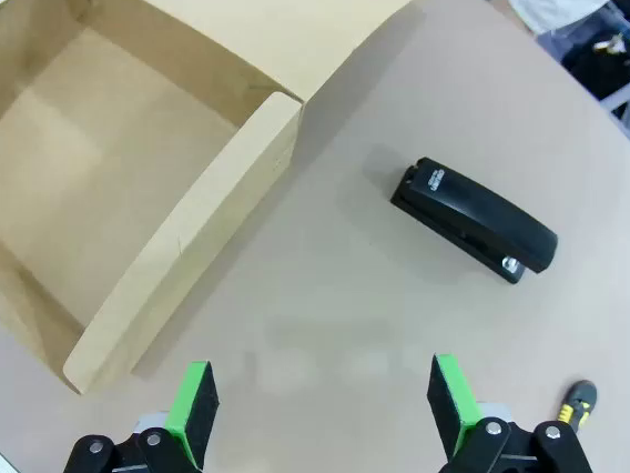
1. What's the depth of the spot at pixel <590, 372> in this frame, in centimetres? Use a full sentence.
The range from the camera to the spot at pixel <590, 372> is 28.2 centimetres.
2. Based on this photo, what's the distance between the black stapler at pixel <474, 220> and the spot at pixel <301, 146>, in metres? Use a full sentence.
The spot at pixel <301, 146> lies at a distance from the black stapler at pixel <474, 220> of about 0.129 metres.
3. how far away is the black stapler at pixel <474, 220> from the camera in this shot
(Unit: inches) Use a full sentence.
The black stapler at pixel <474, 220> is at a depth of 9.5 inches.
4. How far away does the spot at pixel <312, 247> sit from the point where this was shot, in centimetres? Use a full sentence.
The z-distance from the camera to the spot at pixel <312, 247> is 26.7 centimetres.
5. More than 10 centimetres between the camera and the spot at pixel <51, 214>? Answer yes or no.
Yes.
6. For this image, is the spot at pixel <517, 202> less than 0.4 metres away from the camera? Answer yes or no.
Yes.
